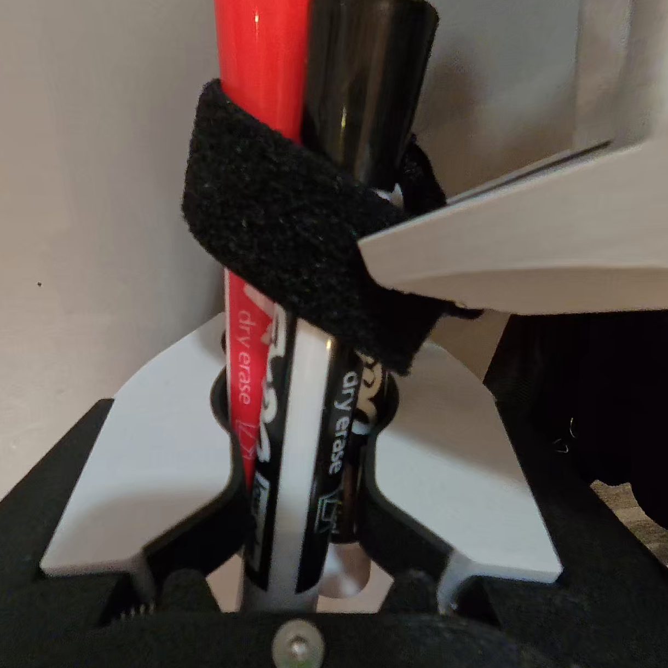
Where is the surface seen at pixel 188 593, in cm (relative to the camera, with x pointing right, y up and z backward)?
(-2.0, -3.5, -5.6)

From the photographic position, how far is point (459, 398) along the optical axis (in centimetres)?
9.5

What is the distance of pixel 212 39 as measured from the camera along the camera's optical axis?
4.34 inches

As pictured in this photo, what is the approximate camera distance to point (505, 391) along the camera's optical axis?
1.009ft

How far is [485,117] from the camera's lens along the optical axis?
0.477ft

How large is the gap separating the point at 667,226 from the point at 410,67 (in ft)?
0.131

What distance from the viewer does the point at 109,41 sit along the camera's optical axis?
10.3 centimetres

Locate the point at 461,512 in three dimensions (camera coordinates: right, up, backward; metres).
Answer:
(0.020, -0.029, -0.070)

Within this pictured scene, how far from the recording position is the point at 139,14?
10.3 centimetres

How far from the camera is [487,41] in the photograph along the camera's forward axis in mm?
135

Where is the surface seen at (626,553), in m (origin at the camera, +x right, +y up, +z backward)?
(0.042, -0.032, -0.066)

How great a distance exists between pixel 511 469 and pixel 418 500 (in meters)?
0.019

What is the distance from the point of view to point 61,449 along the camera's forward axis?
0.253ft

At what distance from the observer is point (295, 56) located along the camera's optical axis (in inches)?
2.61
